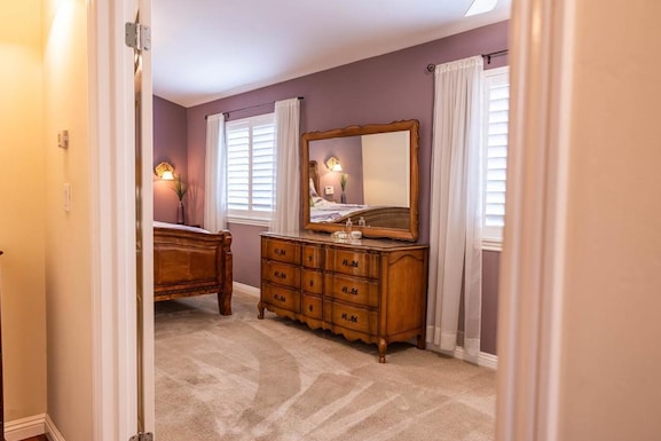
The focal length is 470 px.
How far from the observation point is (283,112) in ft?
17.4

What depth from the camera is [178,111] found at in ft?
23.6

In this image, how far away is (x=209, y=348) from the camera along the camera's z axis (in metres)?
3.84

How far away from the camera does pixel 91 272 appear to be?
66.9 inches

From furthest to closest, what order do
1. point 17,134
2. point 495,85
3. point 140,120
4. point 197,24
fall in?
1. point 197,24
2. point 495,85
3. point 17,134
4. point 140,120

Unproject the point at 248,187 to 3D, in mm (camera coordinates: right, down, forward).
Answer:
(-1072, -430, 6111)

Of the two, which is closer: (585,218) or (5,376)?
(585,218)

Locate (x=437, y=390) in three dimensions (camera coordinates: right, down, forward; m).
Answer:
(0.70, 1.11, 3.08)

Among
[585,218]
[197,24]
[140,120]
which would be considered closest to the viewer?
[585,218]

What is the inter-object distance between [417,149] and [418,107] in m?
0.36

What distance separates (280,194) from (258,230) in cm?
76

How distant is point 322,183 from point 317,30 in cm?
151

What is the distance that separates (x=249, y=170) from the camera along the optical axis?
607cm

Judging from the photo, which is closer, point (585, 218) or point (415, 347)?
point (585, 218)

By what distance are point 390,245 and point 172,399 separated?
1948 mm

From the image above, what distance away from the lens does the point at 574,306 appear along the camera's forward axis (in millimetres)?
649

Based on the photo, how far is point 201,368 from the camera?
339 cm

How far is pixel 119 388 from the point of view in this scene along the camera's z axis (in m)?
1.68

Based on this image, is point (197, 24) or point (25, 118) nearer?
point (25, 118)

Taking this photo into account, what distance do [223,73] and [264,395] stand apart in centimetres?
392

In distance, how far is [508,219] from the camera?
0.71 meters

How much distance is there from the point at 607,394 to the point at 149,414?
1.66 metres

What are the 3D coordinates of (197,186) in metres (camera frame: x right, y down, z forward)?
(-1.99, -0.51, 7.04)
